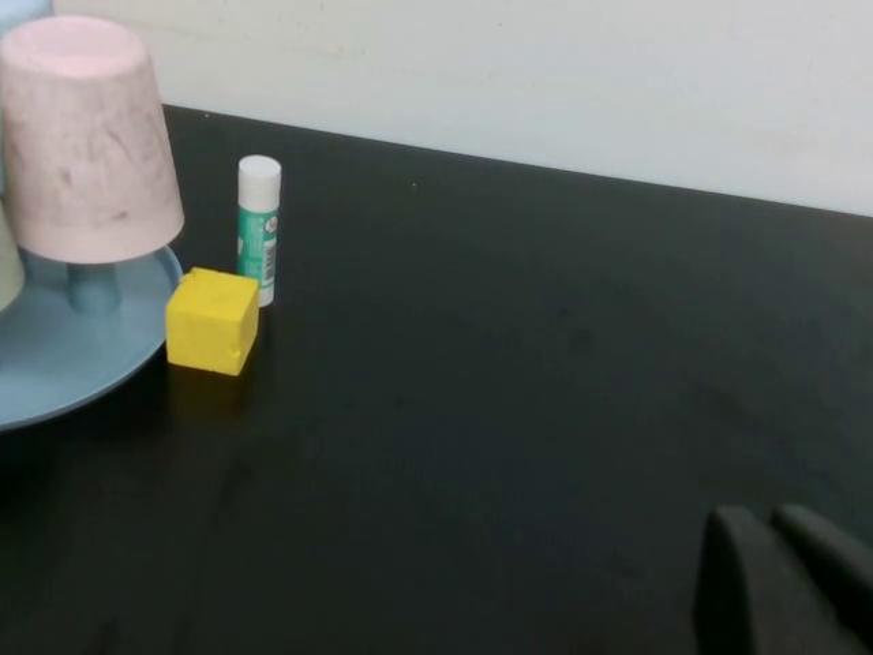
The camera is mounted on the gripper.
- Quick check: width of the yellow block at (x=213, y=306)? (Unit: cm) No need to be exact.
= 4
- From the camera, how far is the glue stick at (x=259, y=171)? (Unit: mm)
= 374
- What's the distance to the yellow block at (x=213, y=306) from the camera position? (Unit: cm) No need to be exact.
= 36
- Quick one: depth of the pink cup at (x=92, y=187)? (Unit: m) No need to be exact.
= 0.31
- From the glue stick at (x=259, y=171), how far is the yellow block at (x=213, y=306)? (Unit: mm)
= 66
